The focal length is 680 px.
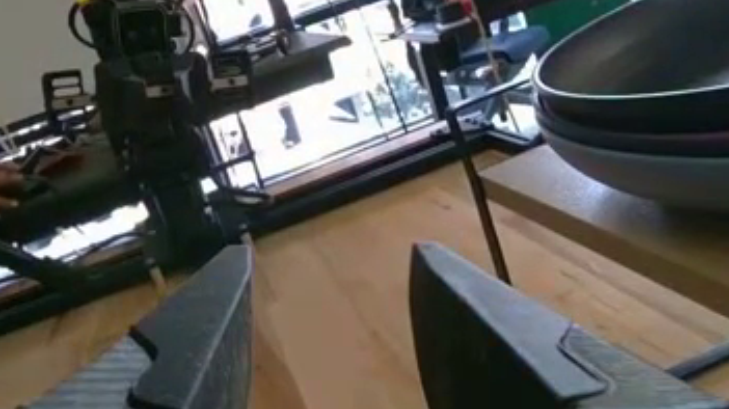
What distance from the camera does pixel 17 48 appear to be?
2.95 metres

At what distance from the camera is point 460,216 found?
0.67 meters

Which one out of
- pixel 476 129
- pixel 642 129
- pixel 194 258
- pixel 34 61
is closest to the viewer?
pixel 642 129

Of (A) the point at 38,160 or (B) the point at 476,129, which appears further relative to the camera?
(A) the point at 38,160

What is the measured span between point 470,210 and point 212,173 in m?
0.29

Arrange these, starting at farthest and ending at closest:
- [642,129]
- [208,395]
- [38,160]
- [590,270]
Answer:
[38,160] → [590,270] → [642,129] → [208,395]

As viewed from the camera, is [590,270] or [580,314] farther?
[590,270]

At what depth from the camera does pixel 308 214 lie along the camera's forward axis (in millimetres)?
791

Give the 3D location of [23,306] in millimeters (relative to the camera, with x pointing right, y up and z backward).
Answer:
(-386, -117, -725)

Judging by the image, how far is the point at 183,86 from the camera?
1.842 ft

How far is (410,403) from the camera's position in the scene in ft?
1.42

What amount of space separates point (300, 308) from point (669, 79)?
1.186 feet

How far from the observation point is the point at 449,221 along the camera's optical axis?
0.68m

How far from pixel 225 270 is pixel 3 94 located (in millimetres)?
3392

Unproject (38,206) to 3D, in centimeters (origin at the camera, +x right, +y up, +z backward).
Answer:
(-52.2, -0.5, -102.0)

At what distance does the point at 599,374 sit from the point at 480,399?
16 mm

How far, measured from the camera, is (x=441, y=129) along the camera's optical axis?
0.90 meters

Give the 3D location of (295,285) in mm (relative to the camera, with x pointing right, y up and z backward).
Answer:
(-66, -75, -631)

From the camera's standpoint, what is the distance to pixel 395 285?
58.1cm

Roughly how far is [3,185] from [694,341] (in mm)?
1033

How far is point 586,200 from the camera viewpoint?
27.5 cm

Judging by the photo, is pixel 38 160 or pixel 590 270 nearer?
pixel 590 270

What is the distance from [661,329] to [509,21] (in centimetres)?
223.0
